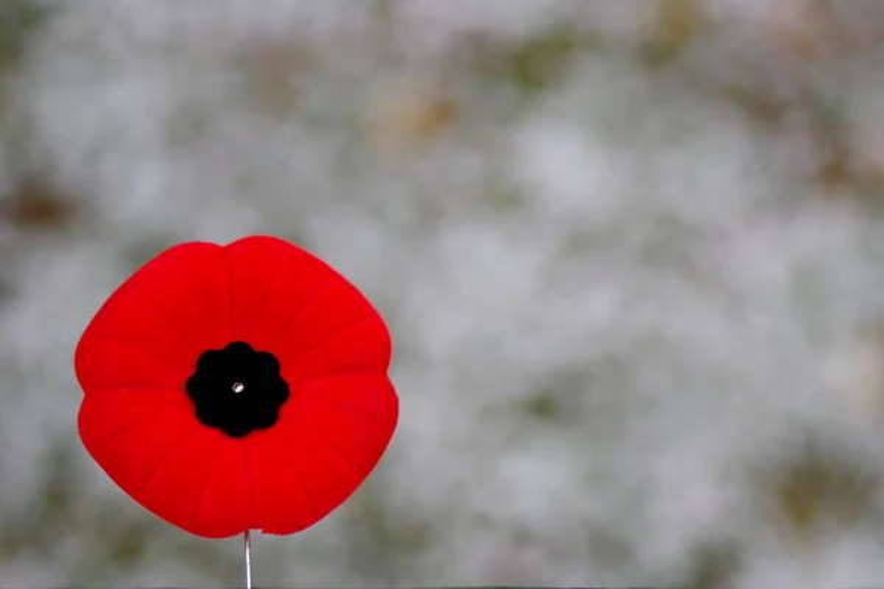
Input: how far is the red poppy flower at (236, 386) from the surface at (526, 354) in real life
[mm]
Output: approx. 73 mm
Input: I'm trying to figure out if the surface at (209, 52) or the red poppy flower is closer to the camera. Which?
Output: the red poppy flower
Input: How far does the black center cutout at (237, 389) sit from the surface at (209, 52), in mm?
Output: approx. 84 mm
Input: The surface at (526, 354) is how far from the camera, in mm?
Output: approx. 238 mm
